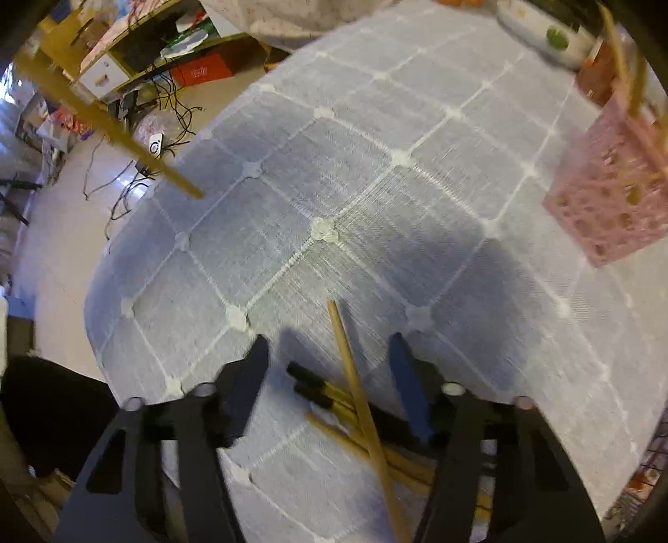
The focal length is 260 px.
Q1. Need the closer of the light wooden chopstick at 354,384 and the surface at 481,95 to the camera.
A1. The light wooden chopstick at 354,384, I think.

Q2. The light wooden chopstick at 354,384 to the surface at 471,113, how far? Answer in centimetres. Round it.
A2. About 21 cm apart.

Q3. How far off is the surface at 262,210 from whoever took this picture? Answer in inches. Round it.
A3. 6 in from the camera.

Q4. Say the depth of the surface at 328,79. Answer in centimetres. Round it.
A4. It's about 18 cm away.

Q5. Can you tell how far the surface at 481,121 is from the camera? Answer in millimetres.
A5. It's 147 mm away.

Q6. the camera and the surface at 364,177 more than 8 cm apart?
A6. yes

